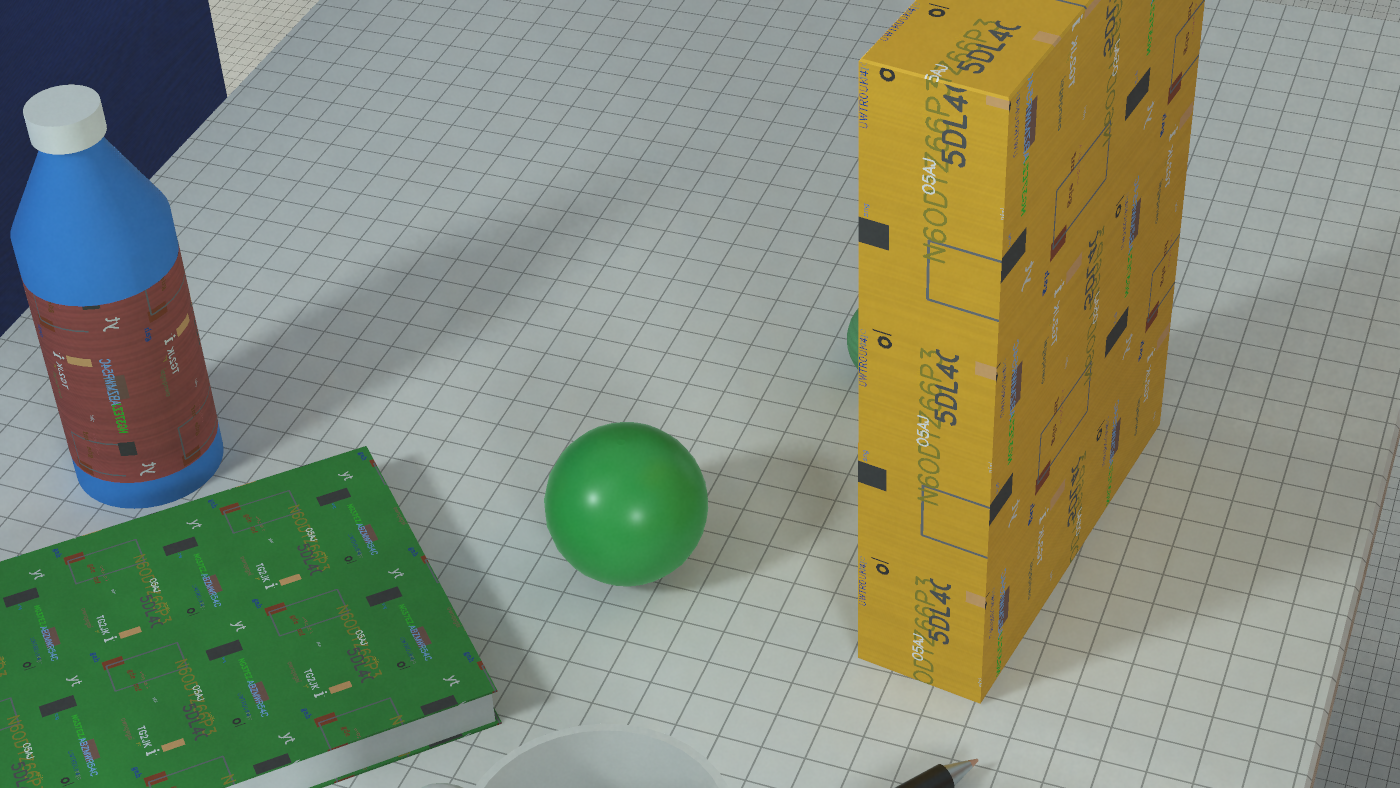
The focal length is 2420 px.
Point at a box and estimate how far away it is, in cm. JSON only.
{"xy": [1008, 305], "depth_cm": 82.1}
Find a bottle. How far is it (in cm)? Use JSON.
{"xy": [112, 311], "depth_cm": 97.9}
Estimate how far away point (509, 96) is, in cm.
128.4
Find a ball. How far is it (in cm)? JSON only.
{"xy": [626, 504], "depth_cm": 95.3}
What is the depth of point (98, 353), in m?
0.991
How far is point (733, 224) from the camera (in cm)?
118.7
